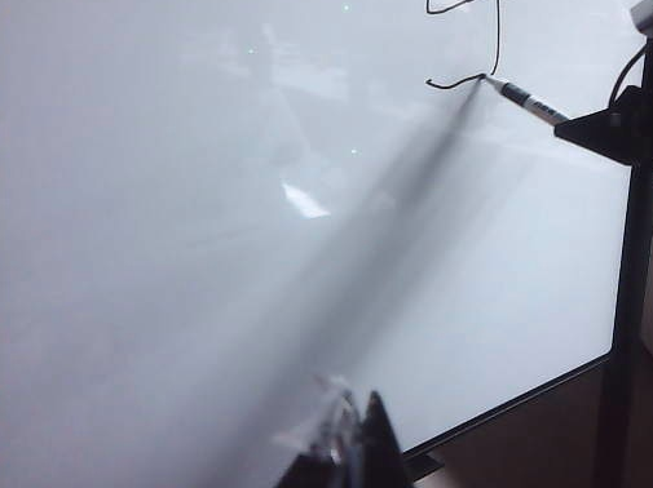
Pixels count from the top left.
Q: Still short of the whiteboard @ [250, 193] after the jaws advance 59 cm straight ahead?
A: No.
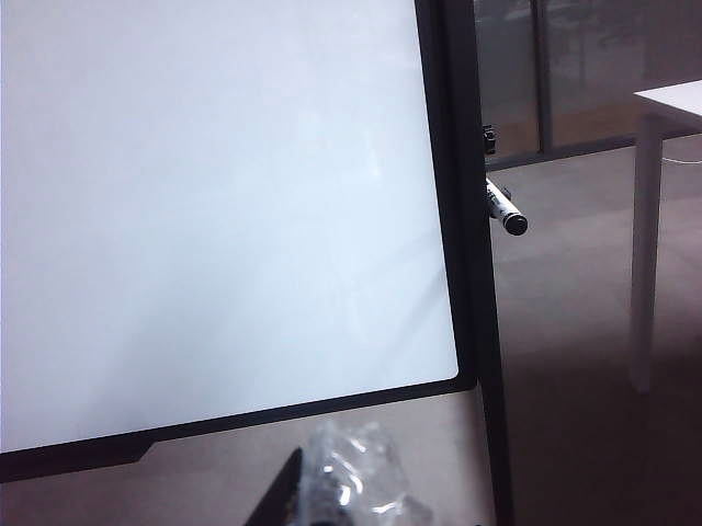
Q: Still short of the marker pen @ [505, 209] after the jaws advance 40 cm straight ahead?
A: No.
